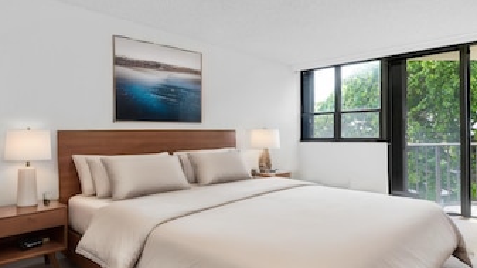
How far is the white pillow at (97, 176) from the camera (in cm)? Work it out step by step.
Edge pixels: (94, 155), (104, 198)
Actual span ≈ 38.3 cm
Apparent span = sqrt((104 - 94)^2 + (198 - 155)^2) = 44 px
Focal length ≈ 330 px
Depth = focal length * actual span / apparent span = 330 * 38.3 / 44 = 287.2 cm
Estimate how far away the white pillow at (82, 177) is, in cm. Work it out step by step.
Edge pixels: (86, 154), (84, 195)
Actual span ≈ 37.0 cm
Apparent span = sqrt((86 - 84)^2 + (195 - 154)^2) = 41 px
Depth = focal length * actual span / apparent span = 330 * 37.0 / 41 = 297.8 cm
